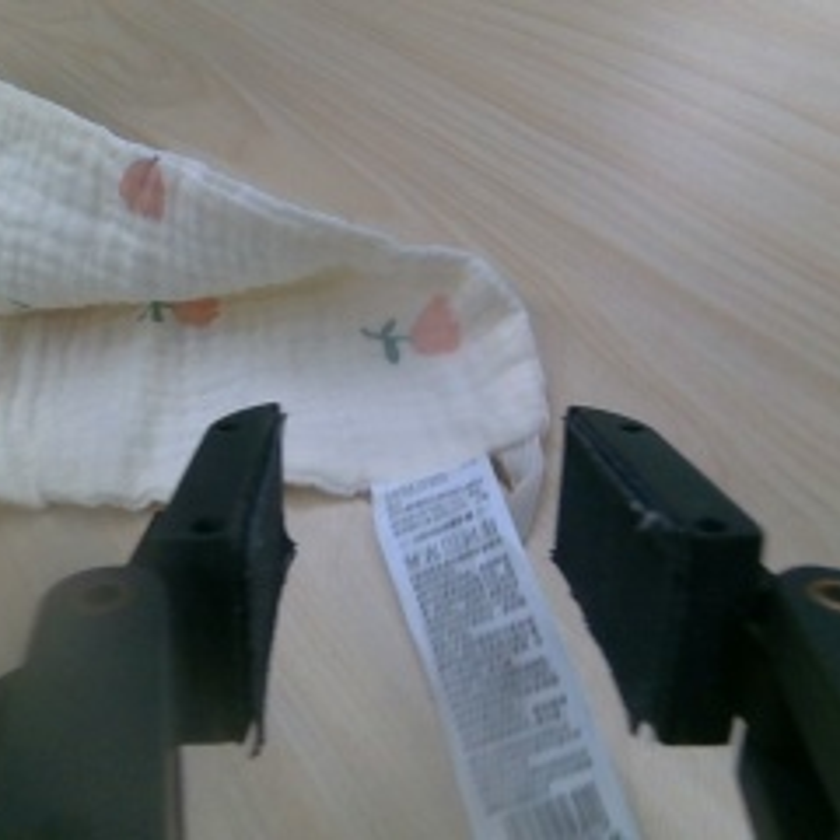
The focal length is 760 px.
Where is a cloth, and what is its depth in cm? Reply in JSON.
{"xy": [8, 295], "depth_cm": 22.6}
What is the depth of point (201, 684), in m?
0.075
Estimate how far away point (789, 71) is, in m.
0.244
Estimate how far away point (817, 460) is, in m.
0.168
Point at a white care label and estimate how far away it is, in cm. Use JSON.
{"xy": [540, 785], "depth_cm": 14.3}
